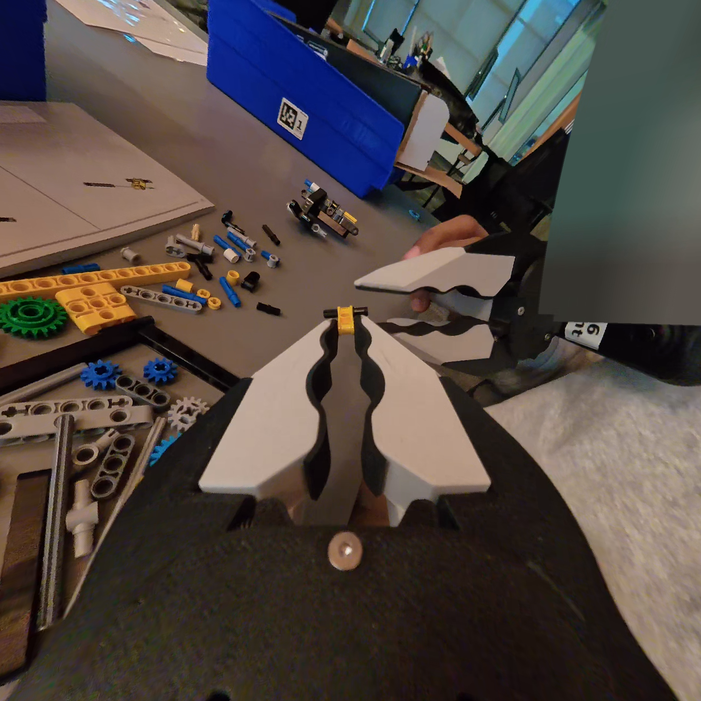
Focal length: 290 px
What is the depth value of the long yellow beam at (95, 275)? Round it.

around 15 centimetres

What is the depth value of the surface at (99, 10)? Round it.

around 36 centimetres

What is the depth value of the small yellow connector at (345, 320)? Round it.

around 14 centimetres

